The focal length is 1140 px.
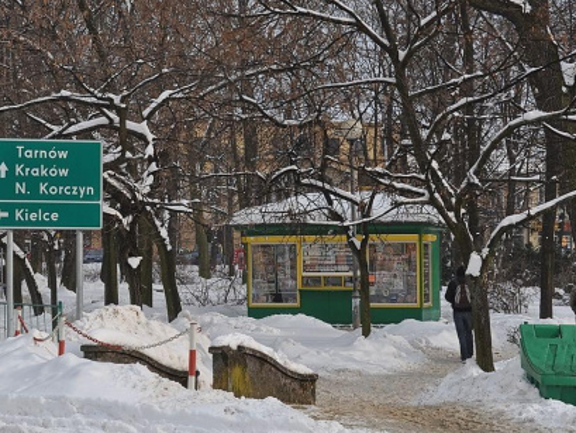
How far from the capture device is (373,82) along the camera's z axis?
53.2 feet

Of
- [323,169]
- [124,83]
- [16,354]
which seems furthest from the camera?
[124,83]

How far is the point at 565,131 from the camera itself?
56.7ft

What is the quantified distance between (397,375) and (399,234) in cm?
968

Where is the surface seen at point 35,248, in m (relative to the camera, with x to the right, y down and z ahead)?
(-11.69, 1.50, 52.57)

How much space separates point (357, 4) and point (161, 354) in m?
13.4

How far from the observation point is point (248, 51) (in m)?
18.3

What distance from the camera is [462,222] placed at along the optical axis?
56.9 ft

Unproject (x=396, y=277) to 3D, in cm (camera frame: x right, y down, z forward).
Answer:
(284, 159, 3007)

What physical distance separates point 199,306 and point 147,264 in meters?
5.64

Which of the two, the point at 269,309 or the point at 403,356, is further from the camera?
the point at 269,309

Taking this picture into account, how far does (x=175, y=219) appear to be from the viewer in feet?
146

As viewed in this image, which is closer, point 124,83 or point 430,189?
point 430,189

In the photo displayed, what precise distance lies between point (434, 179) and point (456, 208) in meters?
0.54

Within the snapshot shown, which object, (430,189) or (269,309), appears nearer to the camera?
(430,189)

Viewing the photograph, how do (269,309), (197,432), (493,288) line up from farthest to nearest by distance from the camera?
(493,288), (269,309), (197,432)

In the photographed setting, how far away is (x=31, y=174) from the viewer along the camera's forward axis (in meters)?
17.0

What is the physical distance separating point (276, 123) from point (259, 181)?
5.66m

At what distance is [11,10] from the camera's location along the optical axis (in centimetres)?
2521

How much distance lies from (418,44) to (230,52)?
366 centimetres

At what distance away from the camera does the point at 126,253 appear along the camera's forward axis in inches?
1066

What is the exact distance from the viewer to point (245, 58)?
1979cm

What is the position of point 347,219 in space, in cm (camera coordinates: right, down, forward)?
(133, 6, 2576)
